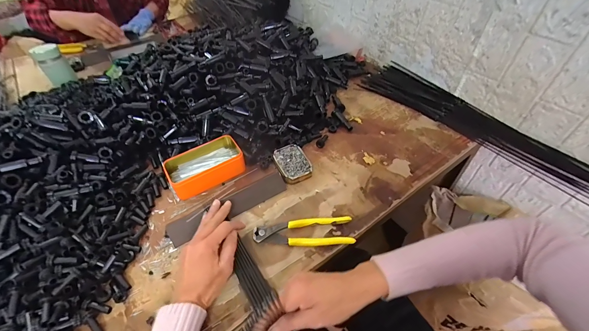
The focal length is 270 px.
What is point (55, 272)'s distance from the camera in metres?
0.39

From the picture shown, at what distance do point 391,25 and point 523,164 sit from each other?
43.9cm

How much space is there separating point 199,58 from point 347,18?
0.44 m

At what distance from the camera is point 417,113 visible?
25.43 inches

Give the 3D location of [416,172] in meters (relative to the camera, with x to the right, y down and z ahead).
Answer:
(0.240, 0.013, 0.536)

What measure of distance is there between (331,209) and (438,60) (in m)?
0.44

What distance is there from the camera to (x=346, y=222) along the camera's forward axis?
47.3cm

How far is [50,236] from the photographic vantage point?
1.393ft

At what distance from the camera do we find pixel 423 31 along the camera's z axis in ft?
2.07

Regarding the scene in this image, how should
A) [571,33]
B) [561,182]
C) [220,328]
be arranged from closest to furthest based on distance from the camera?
[220,328]
[571,33]
[561,182]

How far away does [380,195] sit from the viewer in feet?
1.68

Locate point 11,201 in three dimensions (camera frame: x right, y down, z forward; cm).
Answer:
(-46.0, 5.8, 44.2)

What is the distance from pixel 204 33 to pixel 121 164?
434 mm

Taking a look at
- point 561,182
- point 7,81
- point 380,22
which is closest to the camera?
point 561,182

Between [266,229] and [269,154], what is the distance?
0.18m

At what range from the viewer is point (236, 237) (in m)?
0.43

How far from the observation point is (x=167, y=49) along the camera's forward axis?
714 mm

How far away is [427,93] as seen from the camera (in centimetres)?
65.9

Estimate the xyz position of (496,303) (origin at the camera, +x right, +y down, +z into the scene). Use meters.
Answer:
(0.399, 0.273, 0.539)

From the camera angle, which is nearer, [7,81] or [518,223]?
[518,223]

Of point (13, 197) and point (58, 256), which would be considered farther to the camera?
point (13, 197)

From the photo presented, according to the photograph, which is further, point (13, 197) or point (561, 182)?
point (561, 182)

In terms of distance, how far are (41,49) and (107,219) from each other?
56.4 cm
